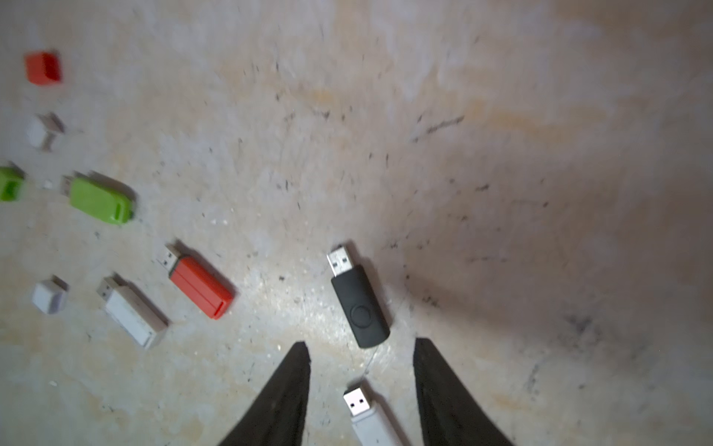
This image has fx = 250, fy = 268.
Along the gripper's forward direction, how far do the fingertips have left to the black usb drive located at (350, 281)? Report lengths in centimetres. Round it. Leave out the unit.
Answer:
4
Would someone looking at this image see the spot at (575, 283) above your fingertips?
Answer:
yes
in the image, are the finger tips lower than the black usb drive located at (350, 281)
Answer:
yes
